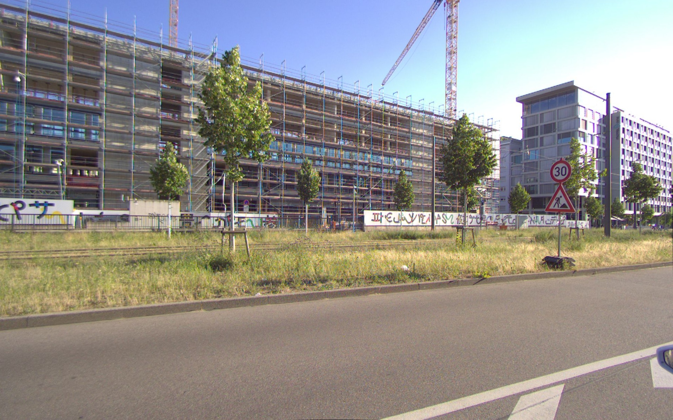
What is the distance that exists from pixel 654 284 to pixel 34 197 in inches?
1524

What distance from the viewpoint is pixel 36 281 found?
21.3 ft

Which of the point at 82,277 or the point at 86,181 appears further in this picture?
the point at 86,181

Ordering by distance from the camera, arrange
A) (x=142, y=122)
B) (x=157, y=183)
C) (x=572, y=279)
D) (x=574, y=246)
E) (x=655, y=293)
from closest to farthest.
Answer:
(x=655, y=293) → (x=572, y=279) → (x=574, y=246) → (x=157, y=183) → (x=142, y=122)

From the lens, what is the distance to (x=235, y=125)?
9.50m

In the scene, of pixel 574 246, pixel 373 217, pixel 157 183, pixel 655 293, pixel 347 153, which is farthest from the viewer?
pixel 347 153

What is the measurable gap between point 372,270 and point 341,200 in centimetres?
4581

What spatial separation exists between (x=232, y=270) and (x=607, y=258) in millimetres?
10995

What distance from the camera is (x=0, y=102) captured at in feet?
103

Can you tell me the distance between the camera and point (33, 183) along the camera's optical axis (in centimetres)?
3278

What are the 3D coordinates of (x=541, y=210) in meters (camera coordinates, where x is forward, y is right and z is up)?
(9.69, 5.68, 0.05)

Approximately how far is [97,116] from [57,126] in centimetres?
386

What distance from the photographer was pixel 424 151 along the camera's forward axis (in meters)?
63.9

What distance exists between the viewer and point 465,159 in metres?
14.9

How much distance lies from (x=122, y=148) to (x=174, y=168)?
783 inches

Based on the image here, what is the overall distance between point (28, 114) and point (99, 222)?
12653mm

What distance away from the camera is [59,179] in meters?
35.1

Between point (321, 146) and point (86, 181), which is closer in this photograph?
point (86, 181)

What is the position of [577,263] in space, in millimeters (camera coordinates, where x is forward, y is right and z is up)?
(9439, 6519, -1351)

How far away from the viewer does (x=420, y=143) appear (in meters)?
61.0

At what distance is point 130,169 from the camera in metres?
37.7

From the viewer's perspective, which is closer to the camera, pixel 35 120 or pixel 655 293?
pixel 655 293

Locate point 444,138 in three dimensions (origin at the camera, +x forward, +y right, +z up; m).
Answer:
(15.31, 4.68, 3.17)
